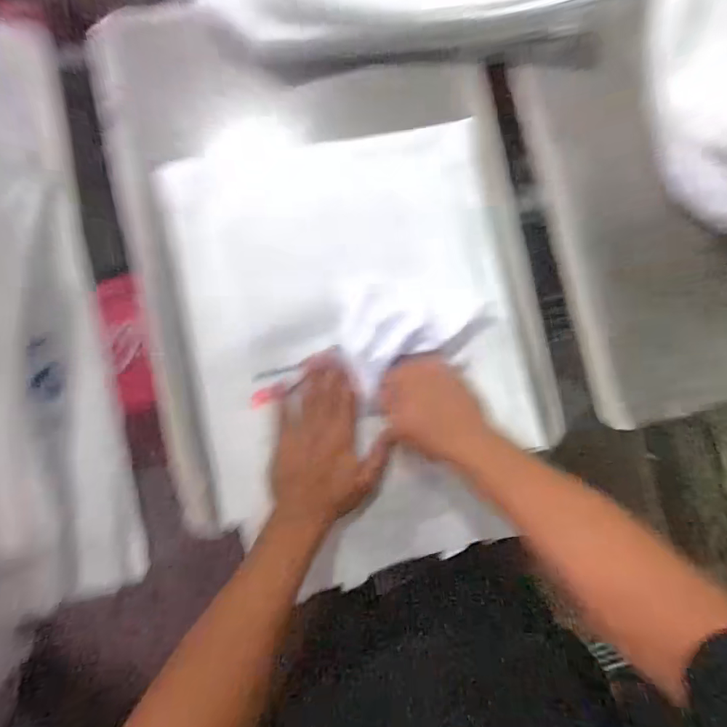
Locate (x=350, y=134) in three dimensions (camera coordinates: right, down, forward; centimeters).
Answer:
(-1.4, -26.5, 53.5)

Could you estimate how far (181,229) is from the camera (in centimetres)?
48.1

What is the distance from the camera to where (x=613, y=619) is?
294 millimetres

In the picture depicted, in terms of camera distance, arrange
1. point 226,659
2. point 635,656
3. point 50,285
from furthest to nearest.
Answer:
point 50,285 > point 226,659 > point 635,656

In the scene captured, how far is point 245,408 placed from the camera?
1.633ft

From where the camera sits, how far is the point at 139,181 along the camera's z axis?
49.0 cm

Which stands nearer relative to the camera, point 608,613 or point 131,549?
point 608,613

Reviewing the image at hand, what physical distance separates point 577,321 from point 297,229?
12.94 inches

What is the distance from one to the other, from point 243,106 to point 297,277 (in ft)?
0.620

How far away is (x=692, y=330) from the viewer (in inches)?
21.98

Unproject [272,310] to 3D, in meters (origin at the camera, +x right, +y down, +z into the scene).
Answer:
(-0.096, -0.057, 0.507)

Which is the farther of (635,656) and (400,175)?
(400,175)

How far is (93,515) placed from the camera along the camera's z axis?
473 millimetres

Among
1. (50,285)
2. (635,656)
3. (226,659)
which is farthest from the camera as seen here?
(50,285)

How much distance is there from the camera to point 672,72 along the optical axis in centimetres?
46.5

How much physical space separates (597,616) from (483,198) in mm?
403

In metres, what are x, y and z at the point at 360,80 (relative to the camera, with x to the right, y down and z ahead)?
(-0.002, -0.320, 0.520)

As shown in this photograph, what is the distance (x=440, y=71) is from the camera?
51.8cm

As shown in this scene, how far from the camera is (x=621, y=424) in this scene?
51.4cm

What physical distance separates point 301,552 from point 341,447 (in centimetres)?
9.9

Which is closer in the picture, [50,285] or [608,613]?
[608,613]

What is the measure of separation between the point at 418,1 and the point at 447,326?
0.356 m

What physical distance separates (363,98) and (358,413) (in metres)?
0.355
